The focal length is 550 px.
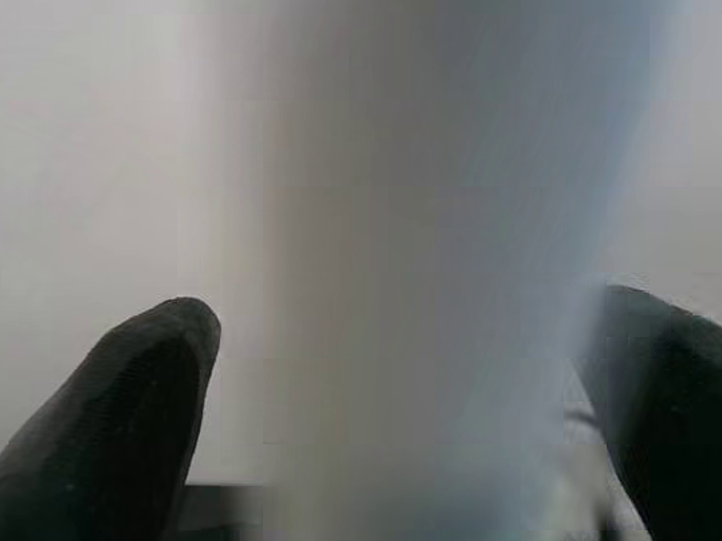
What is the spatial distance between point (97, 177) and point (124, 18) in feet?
0.317

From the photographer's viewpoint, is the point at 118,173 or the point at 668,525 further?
the point at 118,173

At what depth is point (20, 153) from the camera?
321 millimetres

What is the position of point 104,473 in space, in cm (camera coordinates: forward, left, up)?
(6.1, 2.8, -2.2)

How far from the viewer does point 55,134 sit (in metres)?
0.316

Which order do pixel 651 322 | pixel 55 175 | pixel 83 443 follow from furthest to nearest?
pixel 55 175, pixel 651 322, pixel 83 443

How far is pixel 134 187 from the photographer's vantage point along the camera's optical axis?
33.3cm

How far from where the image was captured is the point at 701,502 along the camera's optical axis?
7.0 cm

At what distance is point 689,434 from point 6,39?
350 millimetres

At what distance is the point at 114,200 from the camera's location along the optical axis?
1.108 ft

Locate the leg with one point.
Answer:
(456, 266)

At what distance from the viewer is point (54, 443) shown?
0.061m

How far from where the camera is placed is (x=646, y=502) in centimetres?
8.1

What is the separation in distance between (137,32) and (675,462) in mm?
308

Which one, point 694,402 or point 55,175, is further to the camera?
point 55,175

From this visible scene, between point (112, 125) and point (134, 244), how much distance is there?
0.252 ft

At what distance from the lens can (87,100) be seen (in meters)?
0.307

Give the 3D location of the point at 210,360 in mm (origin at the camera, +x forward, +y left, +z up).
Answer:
(97, 26, -16)
